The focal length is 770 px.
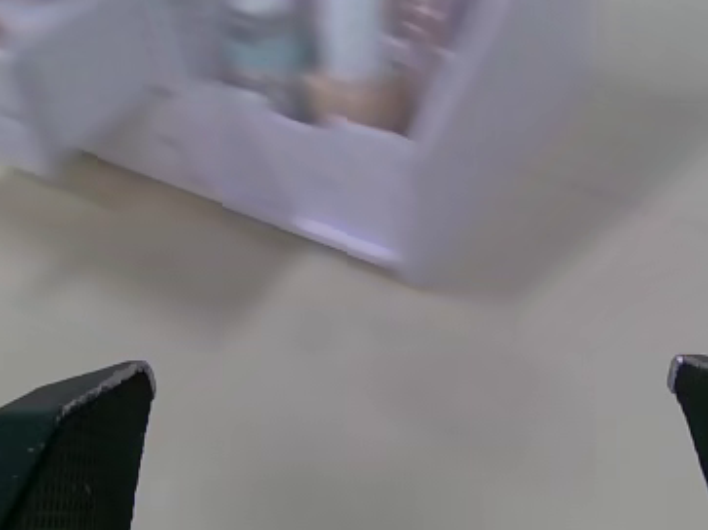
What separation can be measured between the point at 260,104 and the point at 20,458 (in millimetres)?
277

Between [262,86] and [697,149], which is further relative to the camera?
[697,149]

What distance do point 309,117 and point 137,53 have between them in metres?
0.07

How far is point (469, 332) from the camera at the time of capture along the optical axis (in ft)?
1.03

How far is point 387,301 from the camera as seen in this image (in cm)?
33.1

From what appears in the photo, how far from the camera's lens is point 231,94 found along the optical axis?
333 mm

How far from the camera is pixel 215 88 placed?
33.5cm

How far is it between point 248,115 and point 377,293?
0.306 ft

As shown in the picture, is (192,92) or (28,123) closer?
(28,123)

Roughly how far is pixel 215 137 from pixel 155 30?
2.11 inches

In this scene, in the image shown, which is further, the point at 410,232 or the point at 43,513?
the point at 410,232

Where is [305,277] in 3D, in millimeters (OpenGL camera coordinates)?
(-21, -5, -342)

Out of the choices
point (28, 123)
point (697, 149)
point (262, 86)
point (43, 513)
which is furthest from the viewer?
point (697, 149)

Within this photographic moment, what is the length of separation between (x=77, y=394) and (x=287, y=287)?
25.8 cm

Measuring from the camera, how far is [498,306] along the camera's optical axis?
1.069ft

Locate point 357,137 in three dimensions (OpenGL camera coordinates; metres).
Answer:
(0.002, 0.051, -0.310)

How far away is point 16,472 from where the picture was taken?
0.211 feet

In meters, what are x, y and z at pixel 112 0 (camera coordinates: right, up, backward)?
(-0.091, 0.099, -0.296)

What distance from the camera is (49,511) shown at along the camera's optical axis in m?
0.07

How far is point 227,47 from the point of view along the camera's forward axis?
0.33 metres

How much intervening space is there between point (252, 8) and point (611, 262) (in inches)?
7.32

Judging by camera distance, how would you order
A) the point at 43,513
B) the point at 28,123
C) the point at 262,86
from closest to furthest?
1. the point at 43,513
2. the point at 28,123
3. the point at 262,86

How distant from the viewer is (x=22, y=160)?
0.28 metres
